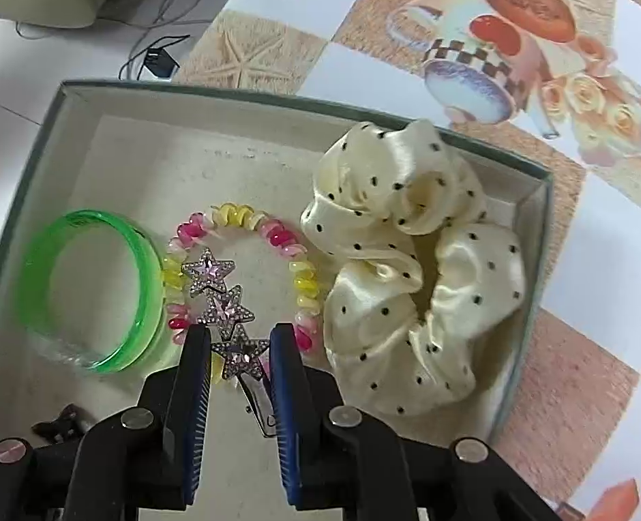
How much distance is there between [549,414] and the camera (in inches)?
5.74

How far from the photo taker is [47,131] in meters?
0.157

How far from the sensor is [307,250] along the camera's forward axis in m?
0.162

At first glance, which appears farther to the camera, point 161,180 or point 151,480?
point 161,180

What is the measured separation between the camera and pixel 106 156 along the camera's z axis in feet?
0.604

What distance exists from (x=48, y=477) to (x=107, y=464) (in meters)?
0.014

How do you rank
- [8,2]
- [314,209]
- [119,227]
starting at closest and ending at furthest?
[314,209] → [119,227] → [8,2]

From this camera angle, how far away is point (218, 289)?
0.478ft

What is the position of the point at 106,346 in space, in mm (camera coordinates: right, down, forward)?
(-94, 40, 168)

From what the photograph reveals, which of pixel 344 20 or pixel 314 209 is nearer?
pixel 314 209

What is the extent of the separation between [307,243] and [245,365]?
53 mm

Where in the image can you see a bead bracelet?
(242, 276)

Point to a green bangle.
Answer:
(95,290)

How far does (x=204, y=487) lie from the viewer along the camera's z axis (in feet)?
0.505

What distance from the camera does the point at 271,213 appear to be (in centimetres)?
16.9

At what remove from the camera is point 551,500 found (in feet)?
0.455

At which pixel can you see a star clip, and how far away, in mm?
(225,307), 142 mm

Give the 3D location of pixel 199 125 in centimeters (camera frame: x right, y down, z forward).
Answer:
(-5.3, -6.0, 17.4)

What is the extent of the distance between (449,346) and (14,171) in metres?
1.165

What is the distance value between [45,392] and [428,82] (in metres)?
0.235

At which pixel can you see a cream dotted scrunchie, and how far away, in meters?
[412,266], 0.136 meters
